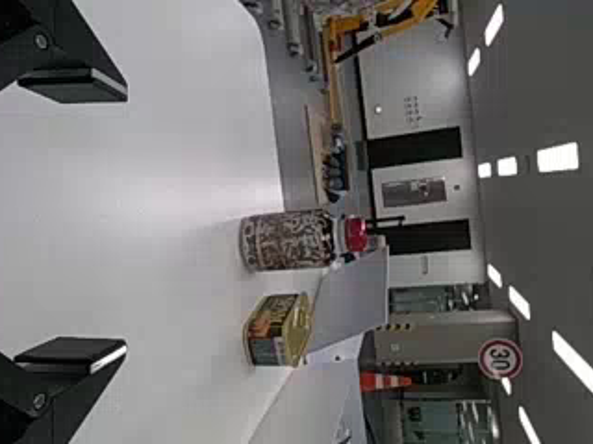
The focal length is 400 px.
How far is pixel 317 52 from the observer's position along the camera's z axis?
17.247ft

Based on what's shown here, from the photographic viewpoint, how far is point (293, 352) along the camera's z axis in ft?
1.389

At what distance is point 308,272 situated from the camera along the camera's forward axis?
117.2 centimetres

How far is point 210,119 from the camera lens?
1.402 ft

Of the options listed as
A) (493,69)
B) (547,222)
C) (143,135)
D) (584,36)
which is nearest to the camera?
(143,135)

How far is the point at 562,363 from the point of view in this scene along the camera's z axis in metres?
5.154

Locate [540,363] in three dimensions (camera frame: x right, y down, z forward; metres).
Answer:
(3.822, 2.230, 6.142)

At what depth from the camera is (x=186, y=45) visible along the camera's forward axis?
40.2 cm

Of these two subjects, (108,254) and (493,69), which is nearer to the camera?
(108,254)

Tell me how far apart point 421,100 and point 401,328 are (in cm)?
571.6

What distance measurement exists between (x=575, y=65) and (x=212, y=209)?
486.9 centimetres

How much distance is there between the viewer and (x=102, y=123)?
0.275 metres

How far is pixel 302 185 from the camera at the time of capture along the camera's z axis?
165.59 inches

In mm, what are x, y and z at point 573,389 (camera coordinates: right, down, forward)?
(3439, 2088, 4842)

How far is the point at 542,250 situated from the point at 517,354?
1.925 metres

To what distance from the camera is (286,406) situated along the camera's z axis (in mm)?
490

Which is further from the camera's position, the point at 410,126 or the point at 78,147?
the point at 410,126

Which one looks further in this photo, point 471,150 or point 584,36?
point 471,150

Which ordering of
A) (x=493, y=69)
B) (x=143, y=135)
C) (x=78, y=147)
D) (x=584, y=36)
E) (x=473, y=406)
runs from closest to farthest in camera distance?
(x=78, y=147) → (x=143, y=135) → (x=584, y=36) → (x=493, y=69) → (x=473, y=406)

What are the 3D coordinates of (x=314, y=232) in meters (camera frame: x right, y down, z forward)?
(0.019, 0.011, 0.425)

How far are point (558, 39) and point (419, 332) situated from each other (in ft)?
18.716

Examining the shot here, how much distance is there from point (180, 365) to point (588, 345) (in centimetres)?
529.1

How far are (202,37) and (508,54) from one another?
23.597 feet
